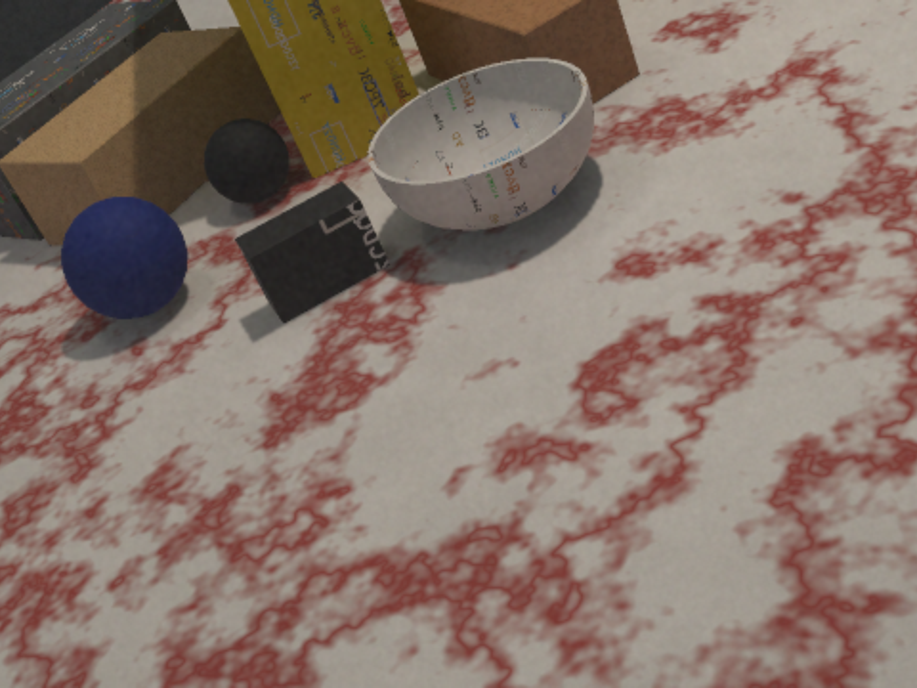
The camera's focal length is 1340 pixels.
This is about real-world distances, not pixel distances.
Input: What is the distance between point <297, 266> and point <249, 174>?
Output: approx. 10.7 centimeters
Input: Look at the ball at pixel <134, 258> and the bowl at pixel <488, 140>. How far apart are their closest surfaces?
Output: approx. 9.9 centimeters
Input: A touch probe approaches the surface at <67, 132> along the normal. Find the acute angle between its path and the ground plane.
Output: approx. 90 deg
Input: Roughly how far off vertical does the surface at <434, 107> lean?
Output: approx. 6 deg
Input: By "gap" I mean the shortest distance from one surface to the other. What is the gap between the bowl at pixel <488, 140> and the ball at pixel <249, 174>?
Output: approx. 8.2 centimeters
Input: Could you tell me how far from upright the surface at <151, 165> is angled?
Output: approx. 0 deg
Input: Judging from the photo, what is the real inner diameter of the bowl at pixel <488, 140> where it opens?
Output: approx. 9.6 centimeters
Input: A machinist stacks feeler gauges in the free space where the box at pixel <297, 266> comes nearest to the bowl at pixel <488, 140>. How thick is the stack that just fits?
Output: approx. 1.1 centimeters
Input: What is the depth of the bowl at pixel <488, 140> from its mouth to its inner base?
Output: approx. 4.0 centimeters
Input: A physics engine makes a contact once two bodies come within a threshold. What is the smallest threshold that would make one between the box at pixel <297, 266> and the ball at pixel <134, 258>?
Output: approx. 4.2 centimeters
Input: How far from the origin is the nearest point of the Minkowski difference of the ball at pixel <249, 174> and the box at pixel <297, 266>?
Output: approx. 8.3 centimeters
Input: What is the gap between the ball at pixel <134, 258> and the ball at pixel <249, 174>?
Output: approx. 4.1 centimeters
